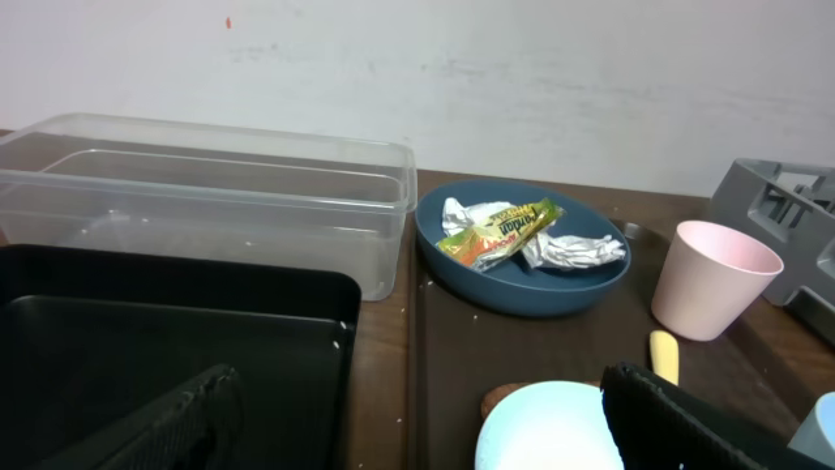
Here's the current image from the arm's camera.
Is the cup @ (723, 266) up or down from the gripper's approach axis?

Down.

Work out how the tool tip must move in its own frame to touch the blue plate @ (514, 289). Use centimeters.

7.5 cm to the right, then 11.4 cm down, then 21.4 cm forward.

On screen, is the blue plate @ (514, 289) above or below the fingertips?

Above.

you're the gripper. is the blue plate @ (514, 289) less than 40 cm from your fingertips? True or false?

True.

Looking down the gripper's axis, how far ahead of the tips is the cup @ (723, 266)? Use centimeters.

About 20.2 cm.

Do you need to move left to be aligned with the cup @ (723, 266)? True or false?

False.

